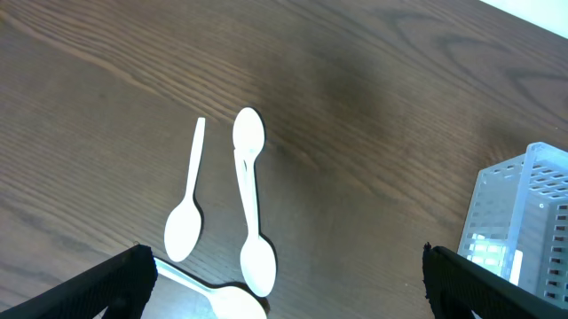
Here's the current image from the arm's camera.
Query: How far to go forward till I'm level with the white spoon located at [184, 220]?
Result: 192 millimeters
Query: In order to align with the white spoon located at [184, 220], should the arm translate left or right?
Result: left
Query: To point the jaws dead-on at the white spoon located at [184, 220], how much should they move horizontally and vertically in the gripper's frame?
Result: left 115 millimeters / down 132 millimeters
